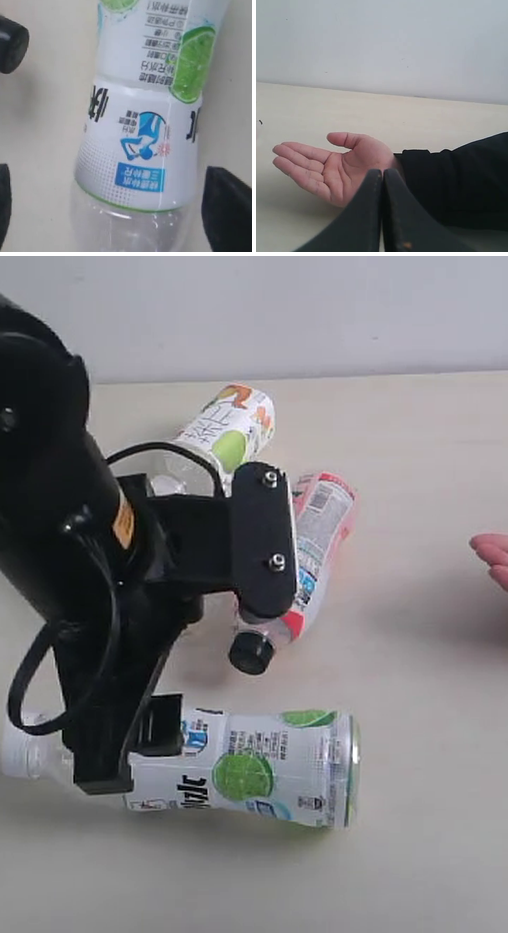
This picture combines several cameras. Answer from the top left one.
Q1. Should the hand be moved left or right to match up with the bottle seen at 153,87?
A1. right

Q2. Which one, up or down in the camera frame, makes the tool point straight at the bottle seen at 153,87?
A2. up

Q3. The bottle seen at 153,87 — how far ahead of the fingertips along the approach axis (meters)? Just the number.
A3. 0.048

